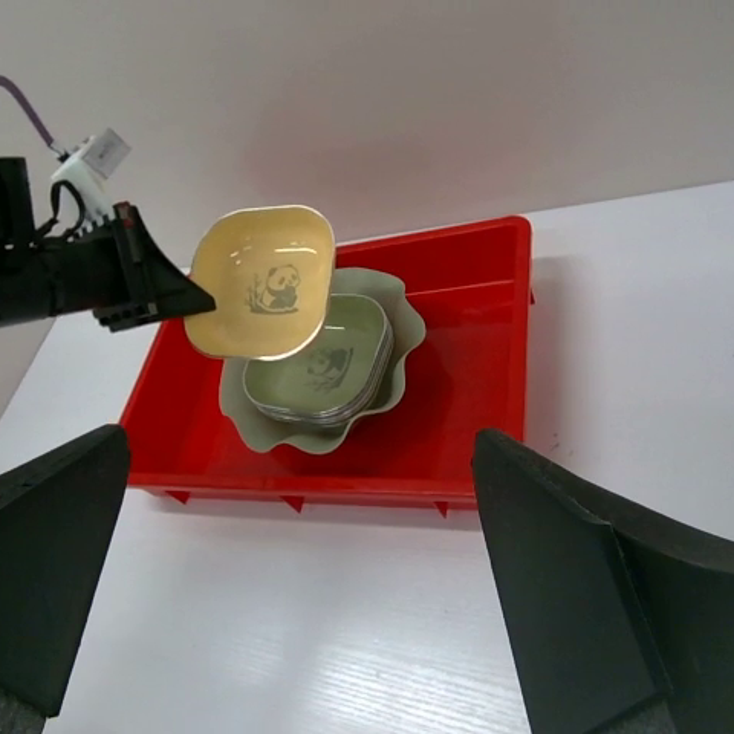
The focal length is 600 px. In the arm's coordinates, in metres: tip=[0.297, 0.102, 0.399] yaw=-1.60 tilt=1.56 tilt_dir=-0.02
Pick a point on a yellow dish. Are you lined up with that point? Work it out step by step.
Yellow dish: at (265, 260)
Where the gripper would land if lowered straight down: (555, 706)
Offset right in the image: about -0.159 m
Offset up in the image: about 0.360 m
Image right, in the arm's axes = (cos(yaw), sin(yaw)) = (cos(-1.60), sin(-1.60)) = (-0.029, -1.000)
Image up, in the arm's axes = (-sin(yaw), cos(yaw)) = (1.000, -0.029)
Move = offset right * image right + offset up * image up = -0.159 * (-0.029, -1.000) + 0.360 * (1.000, -0.029) = (0.365, 0.149) m
Target = tip + move = (0.297, 0.102) + (0.365, 0.149) = (0.662, 0.251) m
Length of the move = sqrt(0.365^2 + 0.149^2) = 0.394 m
Lined up (within 0.02 m)? 0.394 >= 0.02, so no
